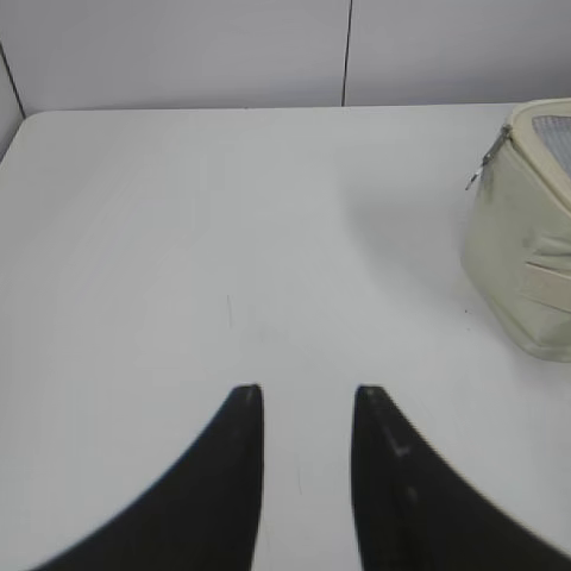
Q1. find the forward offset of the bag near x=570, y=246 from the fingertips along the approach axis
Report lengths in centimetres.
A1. 25.3 centimetres

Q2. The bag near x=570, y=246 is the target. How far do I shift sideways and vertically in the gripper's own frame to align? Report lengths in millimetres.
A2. Right 170 millimetres; down 46 millimetres

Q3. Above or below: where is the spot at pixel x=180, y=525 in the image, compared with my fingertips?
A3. Below

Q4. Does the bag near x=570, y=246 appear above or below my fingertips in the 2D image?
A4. Above

